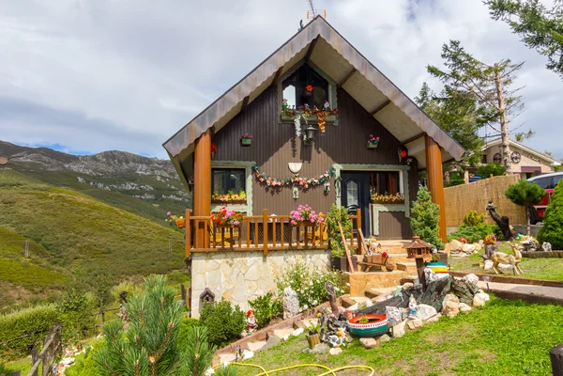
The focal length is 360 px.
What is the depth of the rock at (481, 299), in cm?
599.2
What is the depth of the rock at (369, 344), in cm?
548.0
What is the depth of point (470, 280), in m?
6.420
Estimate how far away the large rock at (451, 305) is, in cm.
584.0
